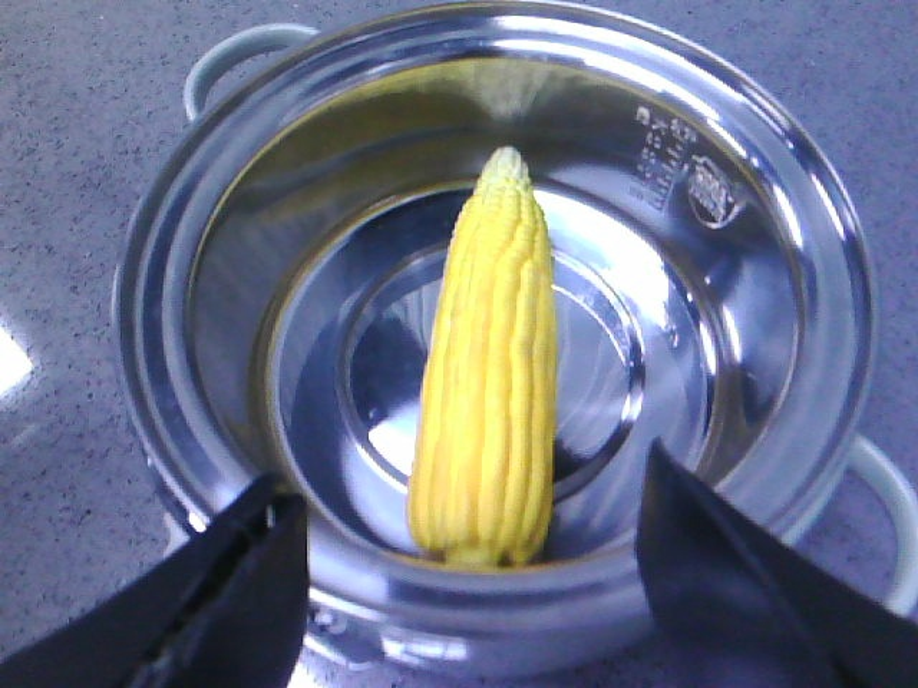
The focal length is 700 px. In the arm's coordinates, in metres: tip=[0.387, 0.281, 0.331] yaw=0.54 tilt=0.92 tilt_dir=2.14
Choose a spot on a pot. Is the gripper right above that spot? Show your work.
Pot: pixel (278, 275)
Spot straight below the gripper: (482, 607)
Offset right in the picture ≈ -0.080 m
Offset up in the picture ≈ 0.137 m
Picture right, in the arm's axes = (cos(yaw), sin(yaw)) = (cos(0.54), sin(0.54)) = (0.858, 0.514)
Picture up, in the arm's axes = (-sin(yaw), cos(yaw)) = (-0.514, 0.858)
Move = offset right * picture right + offset up * picture up = -0.080 * (0.858, 0.514) + 0.137 * (-0.514, 0.858) = (-0.139, 0.076) m
New position = tip + move = (0.387, 0.281) + (-0.139, 0.076) = (0.248, 0.357) m
Distance to move = sqrt((-0.139)^2 + 0.076^2) = 0.158 m
Lined up (within 0.02 m)? 0.158 >= 0.02, so no
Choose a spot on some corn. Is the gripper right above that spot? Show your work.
Corn: pixel (479, 486)
Spot straight below the gripper: (482, 607)
Offset right in the picture ≈ 0.000 m
Offset up in the picture ≈ 0.039 m
Picture right, in the arm's axes = (cos(yaw), sin(yaw)) = (cos(0.54), sin(0.54)) = (0.858, 0.514)
Picture up, in the arm's axes = (-sin(yaw), cos(yaw)) = (-0.514, 0.858)
Move = offset right * picture right + offset up * picture up = 0.000 * (0.858, 0.514) + 0.039 * (-0.514, 0.858) = (-0.020, 0.033) m
New position = tip + move = (0.387, 0.281) + (-0.020, 0.033) = (0.367, 0.314) m
Distance to move = sqrt((-0.020)^2 + 0.033^2) = 0.039 m
Lined up (within 0.02 m)? 0.039 >= 0.02, so no
